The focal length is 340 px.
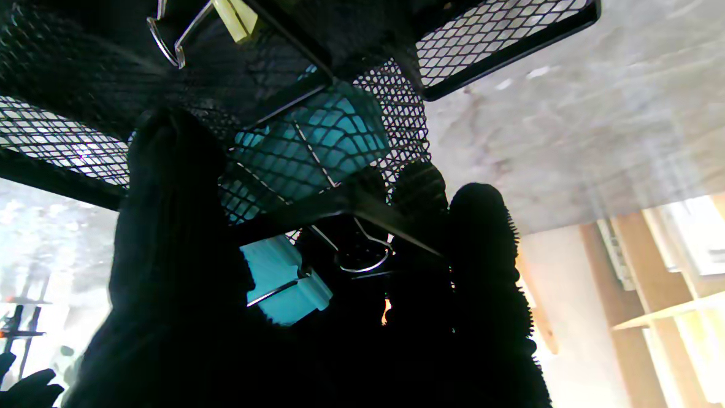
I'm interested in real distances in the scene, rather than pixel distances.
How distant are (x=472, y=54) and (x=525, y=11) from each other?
25 mm

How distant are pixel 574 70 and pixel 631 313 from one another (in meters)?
0.265

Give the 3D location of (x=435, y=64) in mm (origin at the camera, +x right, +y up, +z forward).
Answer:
(33, 64, 158)

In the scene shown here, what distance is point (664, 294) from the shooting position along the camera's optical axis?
30.8 centimetres

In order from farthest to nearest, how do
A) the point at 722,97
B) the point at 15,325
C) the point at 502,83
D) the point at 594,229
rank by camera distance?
the point at 15,325 > the point at 594,229 > the point at 722,97 > the point at 502,83

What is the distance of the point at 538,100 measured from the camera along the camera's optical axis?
18.7 cm

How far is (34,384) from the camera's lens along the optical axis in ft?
0.832

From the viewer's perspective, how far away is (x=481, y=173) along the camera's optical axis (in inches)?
10.18

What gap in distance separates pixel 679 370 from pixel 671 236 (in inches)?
4.77

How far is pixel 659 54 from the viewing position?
0.534 feet

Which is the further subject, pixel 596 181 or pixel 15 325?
pixel 15 325

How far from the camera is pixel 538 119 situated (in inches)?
7.96

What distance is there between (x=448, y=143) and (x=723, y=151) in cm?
20.8

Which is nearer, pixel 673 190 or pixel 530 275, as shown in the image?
pixel 673 190

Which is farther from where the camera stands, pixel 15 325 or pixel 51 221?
pixel 15 325

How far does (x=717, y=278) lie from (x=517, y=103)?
0.271 m

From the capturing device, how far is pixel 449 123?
0.200 metres

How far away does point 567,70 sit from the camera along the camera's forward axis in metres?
0.168

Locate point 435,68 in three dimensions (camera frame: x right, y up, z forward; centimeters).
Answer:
(3.4, 6.3, 16.1)

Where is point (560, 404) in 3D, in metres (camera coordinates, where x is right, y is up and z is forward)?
(0.183, -0.186, 0.311)

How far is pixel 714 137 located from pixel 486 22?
0.210 m

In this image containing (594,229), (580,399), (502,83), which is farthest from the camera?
(594,229)

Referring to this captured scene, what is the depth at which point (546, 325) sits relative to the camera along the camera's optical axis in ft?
1.155
